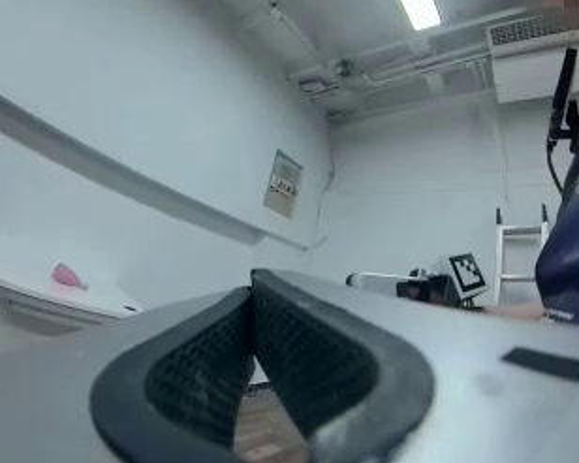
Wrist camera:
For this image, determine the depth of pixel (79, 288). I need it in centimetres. 124.1 centimetres
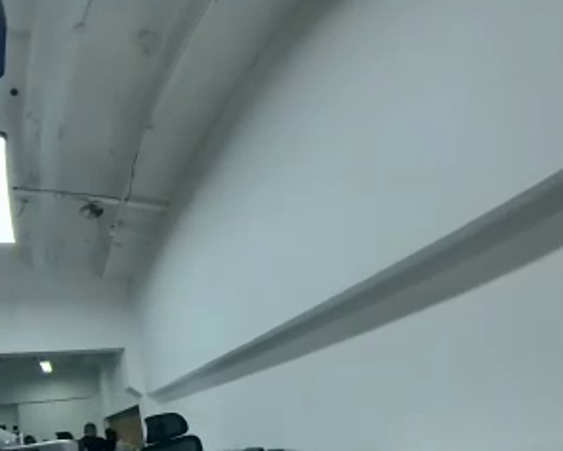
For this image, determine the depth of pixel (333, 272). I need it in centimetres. 111.4 centimetres
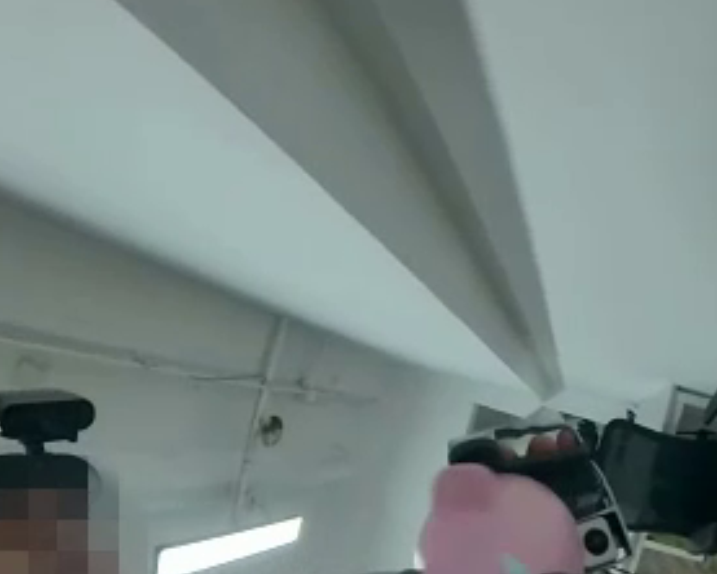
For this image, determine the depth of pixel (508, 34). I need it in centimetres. 36.2 centimetres
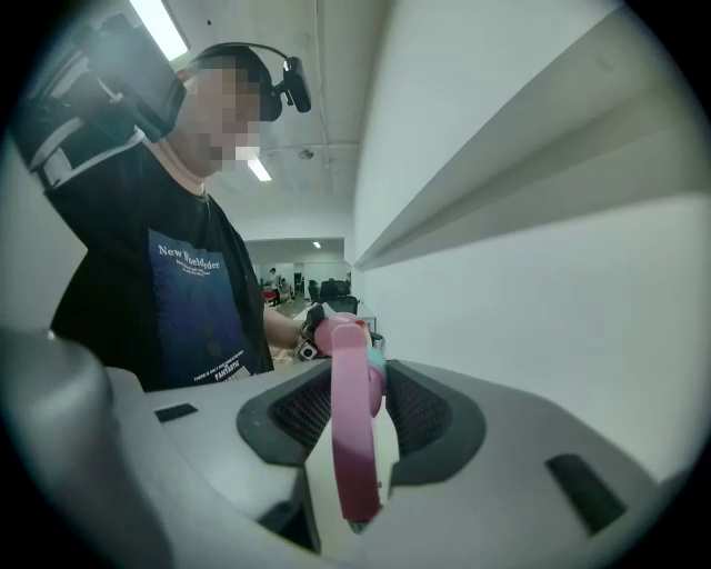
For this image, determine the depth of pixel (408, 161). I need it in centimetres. 50.4 centimetres
